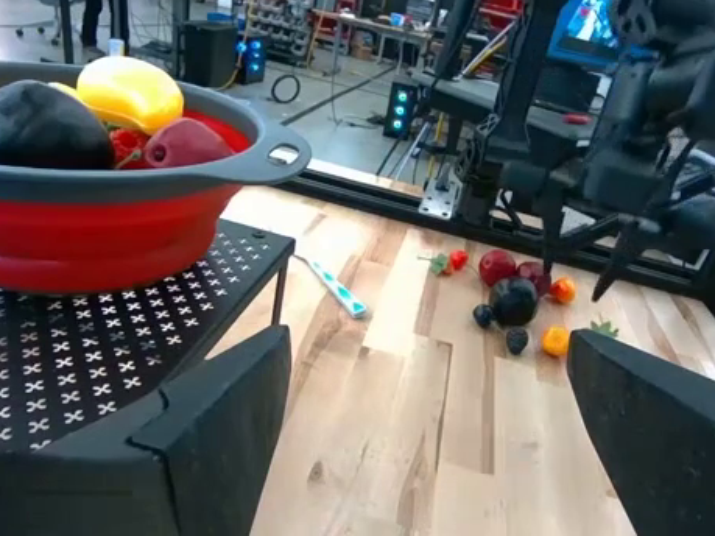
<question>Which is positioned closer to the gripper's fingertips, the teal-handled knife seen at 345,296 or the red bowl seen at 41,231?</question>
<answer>red bowl</answer>
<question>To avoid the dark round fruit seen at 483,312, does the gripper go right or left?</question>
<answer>left</answer>
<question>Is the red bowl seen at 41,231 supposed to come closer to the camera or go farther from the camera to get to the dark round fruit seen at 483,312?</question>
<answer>farther</answer>
